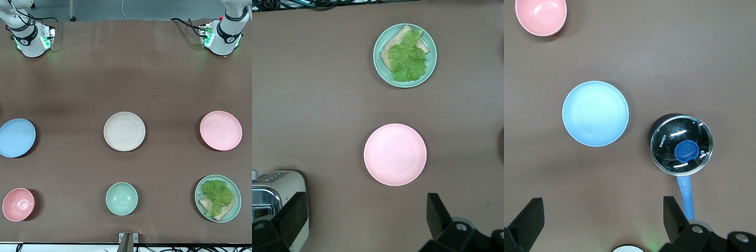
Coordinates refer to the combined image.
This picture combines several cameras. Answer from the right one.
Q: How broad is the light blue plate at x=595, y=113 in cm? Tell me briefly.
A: Maybe 20.0 cm.
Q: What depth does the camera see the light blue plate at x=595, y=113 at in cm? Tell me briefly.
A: It's roughly 62.5 cm from the lens.
